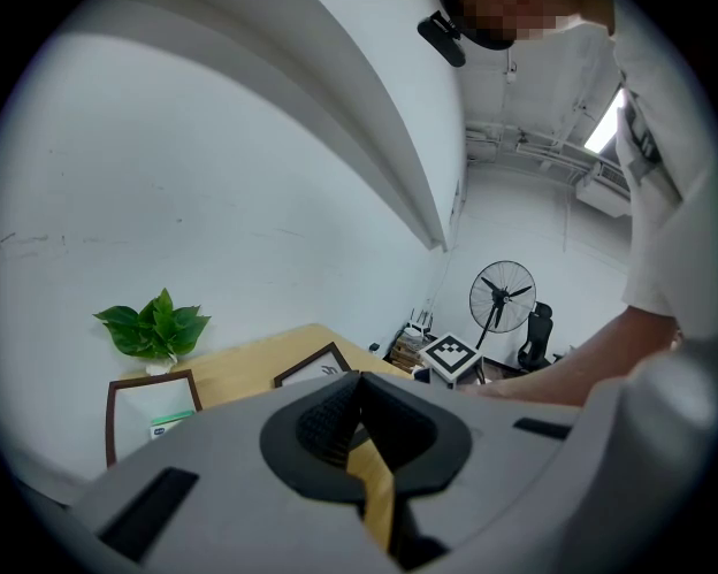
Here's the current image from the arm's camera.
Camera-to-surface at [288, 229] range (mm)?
438
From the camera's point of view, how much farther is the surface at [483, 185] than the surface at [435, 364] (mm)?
2070
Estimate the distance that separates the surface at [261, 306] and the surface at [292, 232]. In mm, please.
221
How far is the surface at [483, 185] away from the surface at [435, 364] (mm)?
3375
